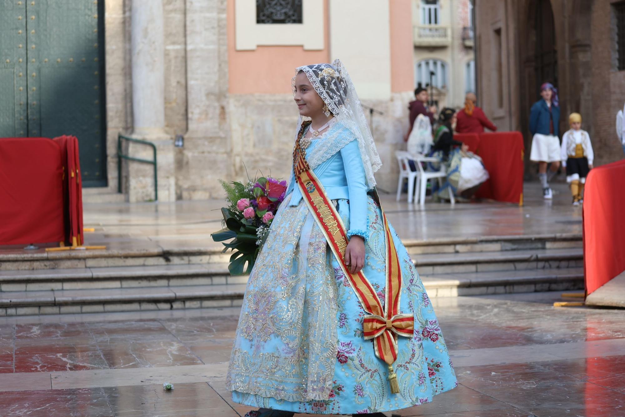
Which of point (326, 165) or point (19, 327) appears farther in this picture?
point (19, 327)

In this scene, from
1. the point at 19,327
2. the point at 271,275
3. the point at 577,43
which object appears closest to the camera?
the point at 271,275

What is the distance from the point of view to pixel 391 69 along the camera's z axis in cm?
1578

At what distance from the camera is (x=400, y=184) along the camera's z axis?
46.9ft

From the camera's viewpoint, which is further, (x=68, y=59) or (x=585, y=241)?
(x=68, y=59)

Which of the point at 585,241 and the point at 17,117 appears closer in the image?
the point at 585,241

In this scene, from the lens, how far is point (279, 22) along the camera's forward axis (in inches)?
607

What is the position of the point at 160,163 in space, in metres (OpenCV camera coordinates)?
(-2.55, -0.75, 14.64)

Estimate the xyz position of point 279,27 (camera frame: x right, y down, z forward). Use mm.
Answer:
(-579, -3174, 15375)

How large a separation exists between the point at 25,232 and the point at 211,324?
2553 millimetres

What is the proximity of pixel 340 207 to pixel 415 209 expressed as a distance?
880cm

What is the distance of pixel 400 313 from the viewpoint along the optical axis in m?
3.78

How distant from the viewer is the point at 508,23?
24.4 metres

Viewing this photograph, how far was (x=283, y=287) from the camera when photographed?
374 cm

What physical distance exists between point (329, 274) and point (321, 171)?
484 mm

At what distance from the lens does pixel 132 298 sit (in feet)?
23.7

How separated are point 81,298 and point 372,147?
12.7ft

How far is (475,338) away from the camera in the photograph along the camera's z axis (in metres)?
5.96

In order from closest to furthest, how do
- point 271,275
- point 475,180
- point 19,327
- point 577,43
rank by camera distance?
point 271,275, point 19,327, point 475,180, point 577,43

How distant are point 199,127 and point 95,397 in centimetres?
1083

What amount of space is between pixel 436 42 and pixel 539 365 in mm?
47014

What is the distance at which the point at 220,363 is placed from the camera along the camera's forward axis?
208 inches

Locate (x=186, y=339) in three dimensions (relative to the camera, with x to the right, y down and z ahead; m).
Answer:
(-0.87, 0.90, 6.06)
